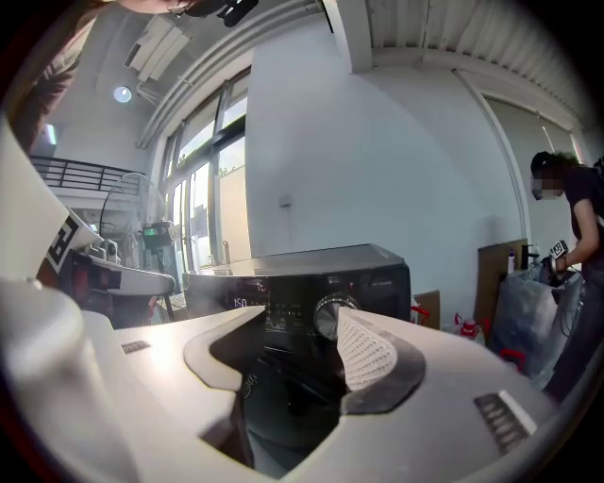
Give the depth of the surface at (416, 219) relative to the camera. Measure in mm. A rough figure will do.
769
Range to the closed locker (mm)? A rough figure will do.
no closed locker in this image
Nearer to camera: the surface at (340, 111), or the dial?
dial
